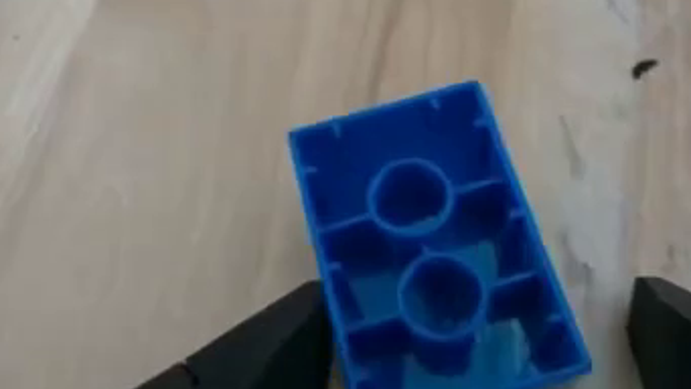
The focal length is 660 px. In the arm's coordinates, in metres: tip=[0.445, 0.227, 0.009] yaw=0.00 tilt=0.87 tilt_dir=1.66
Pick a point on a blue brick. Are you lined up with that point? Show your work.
Blue brick: at (434, 258)
Spot straight below the gripper: (481, 302)
Gap right in the picture ≈ -0.006 m
Gap up in the picture ≈ 0.000 m
Picture right, in the arm's axes = (cos(yaw), sin(yaw)) = (cos(0.00), sin(0.00)) = (1.000, 0.000)
Picture up, in the arm's axes = (-sin(yaw), cos(yaw)) = (0.000, 1.000)
Move = gap right * picture right + gap up * picture up = -0.006 * (1.000, 0.000) + 0.000 * (0.000, 1.000) = (-0.006, 0.000) m
Goal = tip + move = (0.445, 0.227) + (-0.006, 0.000) = (0.439, 0.227) m
Distance to move = sqrt((-0.006)^2 + 0.000^2) = 0.006 m
Lined up (within 0.02 m)? 0.006 < 0.02, so yes
